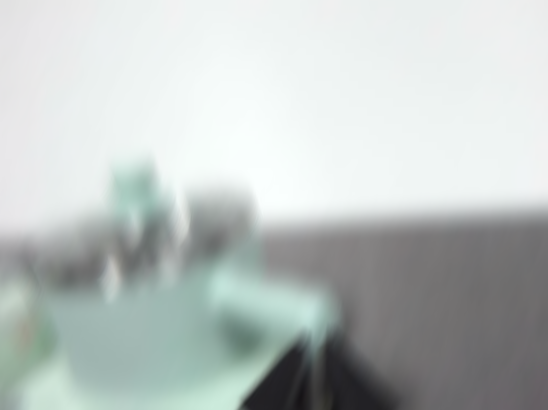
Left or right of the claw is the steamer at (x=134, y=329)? left
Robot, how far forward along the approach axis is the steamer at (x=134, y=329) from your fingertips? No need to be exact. ~16 cm
